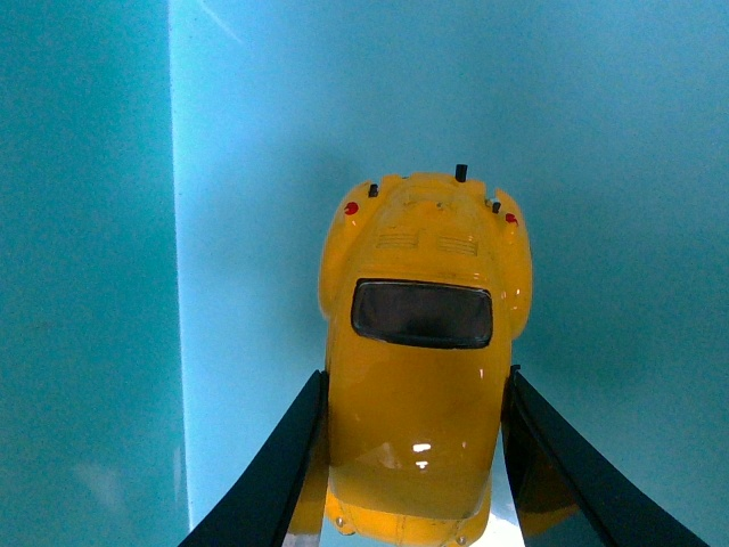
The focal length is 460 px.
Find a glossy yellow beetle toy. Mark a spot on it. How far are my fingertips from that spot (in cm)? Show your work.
Where the fingertips would meet: at (403, 376), depth ≈ 10.2 cm
Glossy yellow beetle toy: at (420, 343), depth ≈ 8.1 cm
Ahead = object depth - fingertip depth = 8.1 - 10.2 = -2.1 cm
Right of the fingertips ≈ 0.1 cm
Down from the fingertips ≈ -1.0 cm
Distance = √(ahead² + right² + down²) = √((-2.1)² + 0.1² + (-1.0)²) = 2.3 cm
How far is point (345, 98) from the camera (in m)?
0.141
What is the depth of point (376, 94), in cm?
13.9
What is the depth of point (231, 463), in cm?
14.7
